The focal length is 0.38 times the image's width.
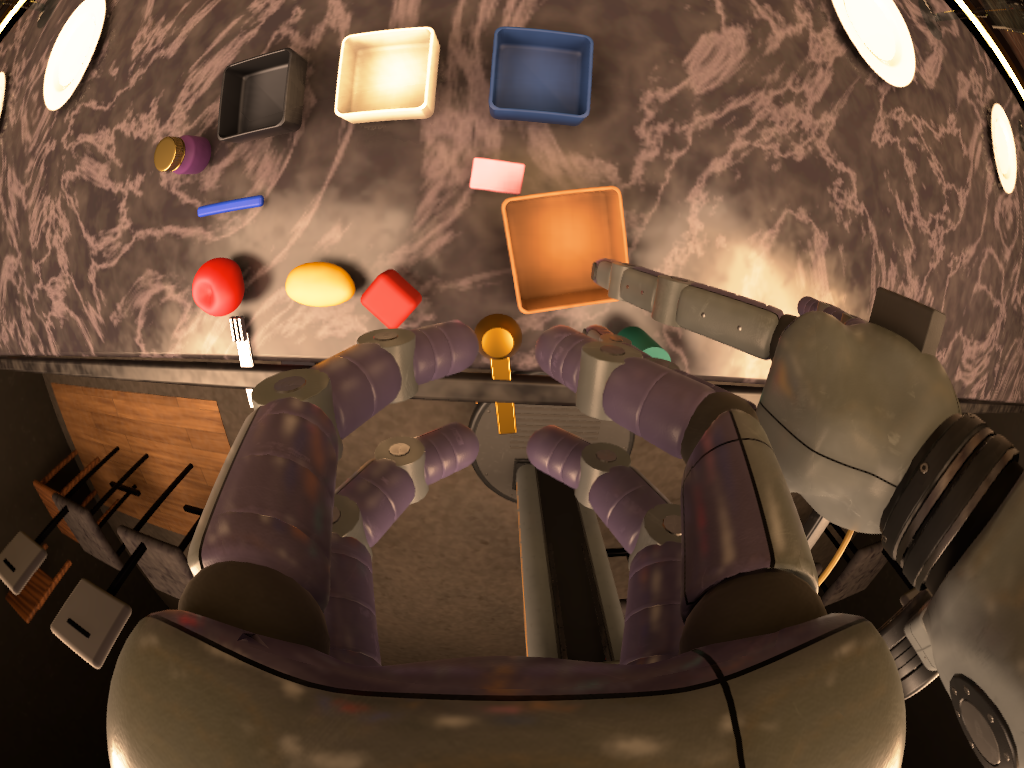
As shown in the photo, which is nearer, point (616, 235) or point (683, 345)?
point (616, 235)

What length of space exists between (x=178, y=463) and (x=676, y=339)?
8.252ft

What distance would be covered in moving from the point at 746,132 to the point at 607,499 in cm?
49.0

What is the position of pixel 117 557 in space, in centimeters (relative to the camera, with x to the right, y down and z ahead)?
(-220.4, 96.9, 119.7)

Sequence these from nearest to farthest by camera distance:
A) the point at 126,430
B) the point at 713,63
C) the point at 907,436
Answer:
the point at 907,436 → the point at 713,63 → the point at 126,430

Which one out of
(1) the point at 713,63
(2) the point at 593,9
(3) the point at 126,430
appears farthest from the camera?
(3) the point at 126,430

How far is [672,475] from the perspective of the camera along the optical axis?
5.671 ft

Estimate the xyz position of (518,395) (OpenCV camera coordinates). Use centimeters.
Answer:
(0.8, 1.4, 48.4)

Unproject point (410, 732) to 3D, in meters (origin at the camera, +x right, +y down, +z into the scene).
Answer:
(-0.008, 0.026, 0.020)

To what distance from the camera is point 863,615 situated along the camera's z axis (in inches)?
72.31

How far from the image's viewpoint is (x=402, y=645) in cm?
241.0

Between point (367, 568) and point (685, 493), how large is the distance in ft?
0.28

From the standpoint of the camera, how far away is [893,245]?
0.40 metres

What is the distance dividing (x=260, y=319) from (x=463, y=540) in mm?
1683

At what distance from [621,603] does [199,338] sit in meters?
1.39

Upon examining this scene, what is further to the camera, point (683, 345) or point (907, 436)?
point (683, 345)

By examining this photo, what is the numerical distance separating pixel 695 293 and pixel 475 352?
0.326 feet

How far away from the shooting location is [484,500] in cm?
174.7

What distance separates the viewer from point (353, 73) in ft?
1.01

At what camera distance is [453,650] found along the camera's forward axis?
2433mm

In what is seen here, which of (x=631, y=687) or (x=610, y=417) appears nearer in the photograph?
(x=631, y=687)

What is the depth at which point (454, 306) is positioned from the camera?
0.44 m

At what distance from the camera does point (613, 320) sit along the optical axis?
1.493 ft
